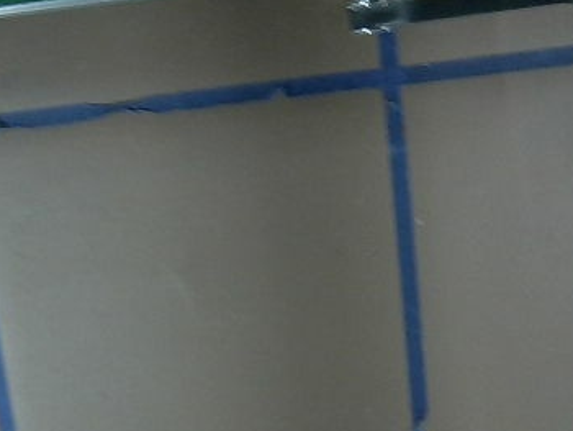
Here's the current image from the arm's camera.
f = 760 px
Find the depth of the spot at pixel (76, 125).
40.2cm
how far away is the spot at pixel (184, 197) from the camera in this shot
41.3cm
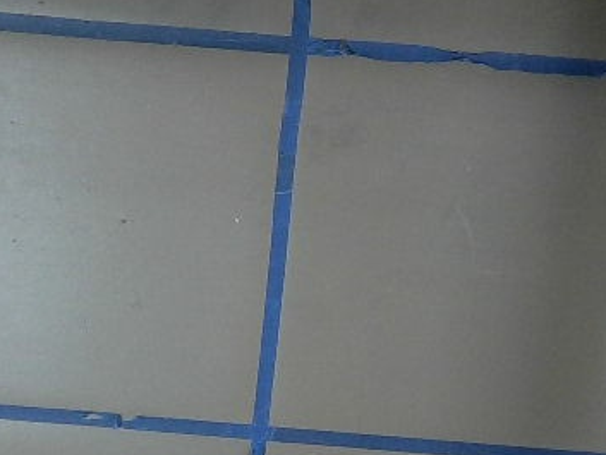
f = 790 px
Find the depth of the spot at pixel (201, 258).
47.6cm
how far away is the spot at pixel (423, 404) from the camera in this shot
50.6cm
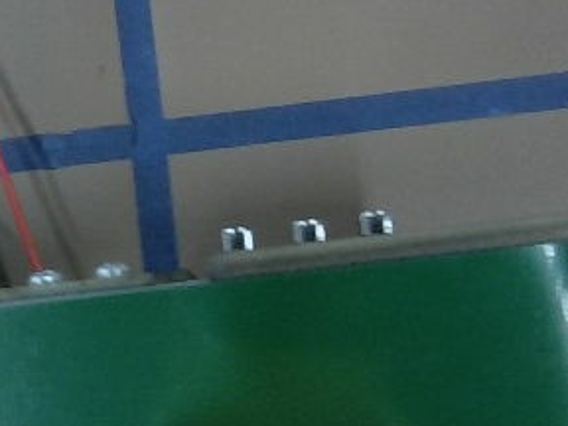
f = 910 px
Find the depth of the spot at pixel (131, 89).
25.1cm
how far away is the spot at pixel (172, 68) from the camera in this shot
25.1cm
